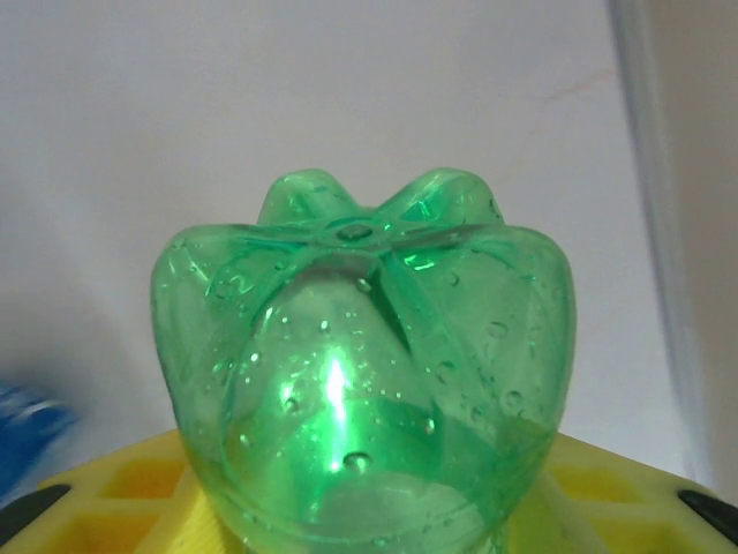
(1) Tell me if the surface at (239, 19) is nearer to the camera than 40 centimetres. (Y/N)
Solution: Y
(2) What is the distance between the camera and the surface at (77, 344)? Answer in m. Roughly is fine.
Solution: Approx. 0.23 metres
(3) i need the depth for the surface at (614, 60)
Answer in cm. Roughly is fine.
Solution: Approx. 32 centimetres
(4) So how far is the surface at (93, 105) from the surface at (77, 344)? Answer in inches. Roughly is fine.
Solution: Approx. 5 inches
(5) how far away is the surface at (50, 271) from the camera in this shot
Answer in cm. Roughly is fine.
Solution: Approx. 23 centimetres
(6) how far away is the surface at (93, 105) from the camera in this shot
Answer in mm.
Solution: Approx. 238 millimetres
